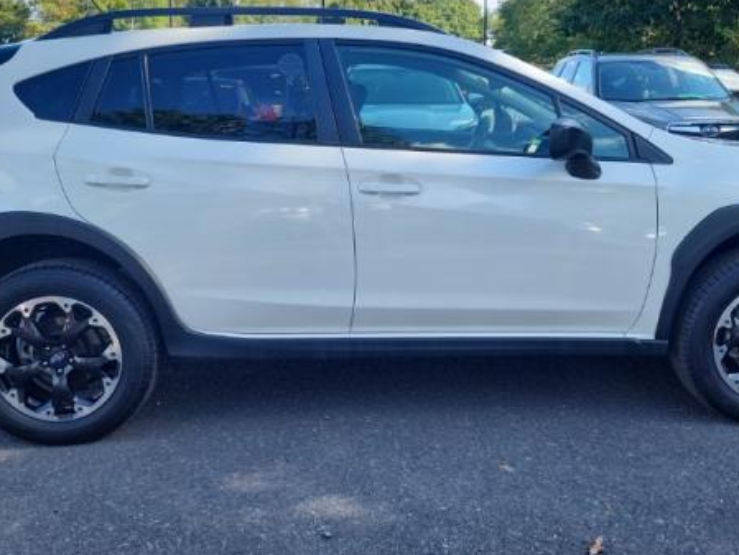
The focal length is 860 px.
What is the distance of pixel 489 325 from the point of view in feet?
12.0

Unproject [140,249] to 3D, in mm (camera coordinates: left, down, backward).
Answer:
(930, -117, -3504)

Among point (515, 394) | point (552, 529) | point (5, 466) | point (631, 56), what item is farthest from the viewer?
point (631, 56)

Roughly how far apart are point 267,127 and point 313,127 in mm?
194

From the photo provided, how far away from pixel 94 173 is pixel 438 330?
1.56m

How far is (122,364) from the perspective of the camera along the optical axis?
3562 millimetres

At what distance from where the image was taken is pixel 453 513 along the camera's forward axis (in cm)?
305

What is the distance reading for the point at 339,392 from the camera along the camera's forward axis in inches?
166

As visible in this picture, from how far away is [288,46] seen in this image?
3.64 metres

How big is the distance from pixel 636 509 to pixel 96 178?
2.42 metres

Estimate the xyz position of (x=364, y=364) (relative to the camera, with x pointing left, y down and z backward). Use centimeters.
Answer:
(2, 46, -460)

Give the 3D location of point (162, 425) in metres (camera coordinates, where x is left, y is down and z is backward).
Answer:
(0.92, 0.65, -3.85)

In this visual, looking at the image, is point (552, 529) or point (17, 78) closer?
point (552, 529)

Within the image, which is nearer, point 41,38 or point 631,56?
point 41,38

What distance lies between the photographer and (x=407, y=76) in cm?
365

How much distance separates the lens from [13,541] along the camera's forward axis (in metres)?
2.94

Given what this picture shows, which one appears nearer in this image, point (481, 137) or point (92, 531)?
point (92, 531)

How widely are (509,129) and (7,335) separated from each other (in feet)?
7.35

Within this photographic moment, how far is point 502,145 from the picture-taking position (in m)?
3.59

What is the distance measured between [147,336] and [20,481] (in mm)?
713

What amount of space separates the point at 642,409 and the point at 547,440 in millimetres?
595

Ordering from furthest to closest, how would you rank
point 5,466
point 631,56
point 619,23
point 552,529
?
point 619,23 → point 631,56 → point 5,466 → point 552,529

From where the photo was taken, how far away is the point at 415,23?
12.8ft
